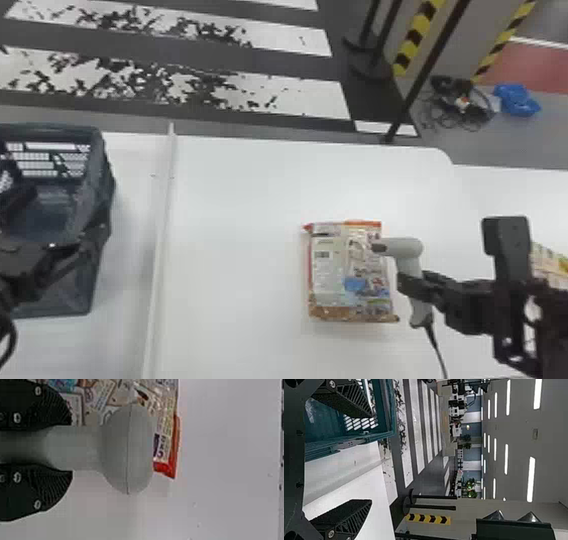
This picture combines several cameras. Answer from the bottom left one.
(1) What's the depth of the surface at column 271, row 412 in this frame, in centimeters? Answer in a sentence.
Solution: The z-distance from the camera to the surface at column 271, row 412 is 50.2 cm.
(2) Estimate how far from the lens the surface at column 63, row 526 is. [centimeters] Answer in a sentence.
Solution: From the viewpoint of this photo, the surface at column 63, row 526 is 31.0 cm away.
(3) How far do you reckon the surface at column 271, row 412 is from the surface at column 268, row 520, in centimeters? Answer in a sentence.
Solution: The segment joining the surface at column 271, row 412 and the surface at column 268, row 520 has a length of 20.2 cm.
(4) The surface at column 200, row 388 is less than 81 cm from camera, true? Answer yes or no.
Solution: yes
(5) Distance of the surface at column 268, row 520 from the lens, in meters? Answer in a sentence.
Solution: The range from the camera to the surface at column 268, row 520 is 0.493 m.
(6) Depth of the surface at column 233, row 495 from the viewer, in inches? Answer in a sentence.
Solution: From the viewpoint of this photo, the surface at column 233, row 495 is 17.7 in away.
